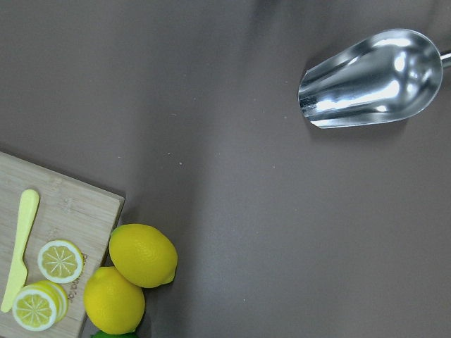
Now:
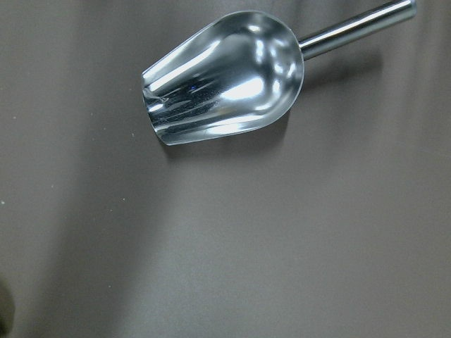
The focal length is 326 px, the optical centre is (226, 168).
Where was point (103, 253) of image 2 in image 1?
[253, 207]
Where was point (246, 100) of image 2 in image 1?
[384, 98]
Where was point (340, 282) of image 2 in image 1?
[434, 243]
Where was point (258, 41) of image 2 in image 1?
[401, 53]
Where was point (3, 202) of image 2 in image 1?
[180, 162]
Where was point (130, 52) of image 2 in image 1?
[289, 53]
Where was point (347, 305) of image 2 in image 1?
[436, 261]
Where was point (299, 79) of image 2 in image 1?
[436, 84]
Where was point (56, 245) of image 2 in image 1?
[218, 198]
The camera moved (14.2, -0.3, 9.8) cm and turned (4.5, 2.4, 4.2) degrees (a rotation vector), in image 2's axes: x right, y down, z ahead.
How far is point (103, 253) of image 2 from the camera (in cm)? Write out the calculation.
Match in image 1: (253, 207)
Lens distortion: small
Without the rotation = (253, 207) rotated by (-4.5, -2.4, -4.2) degrees = (243, 231)
Disparity in x = 243 - 103 = 140 px
Pixels from centre = 243 - 226 = 17 px
Depth = (focal length × move right - pixels from centre × move ahead) / disparity = (326 × 14.2 - 17 × 9.8) / 140 = (4629.2 - 166.6) / 140 = 4462.6 / 140 = 31.9 cm
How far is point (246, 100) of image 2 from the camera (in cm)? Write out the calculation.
Match in image 1: (384, 98)
Lens distortion: small
Without the rotation = (384, 98) rotated by (-4.5, -2.4, -4.2) degrees = (361, 115)
Disparity in x = 361 - 246 = 115 px
Pixels from centre = 361 - 226 = 135 px
Depth = (focal length × move right - pixels from centre × move ahead) / disparity = (326 × 14.2 - 135 × 9.8) / 115 = (4629.2 - 1323) / 115 = 3306.2 / 115 = 28.7 cm
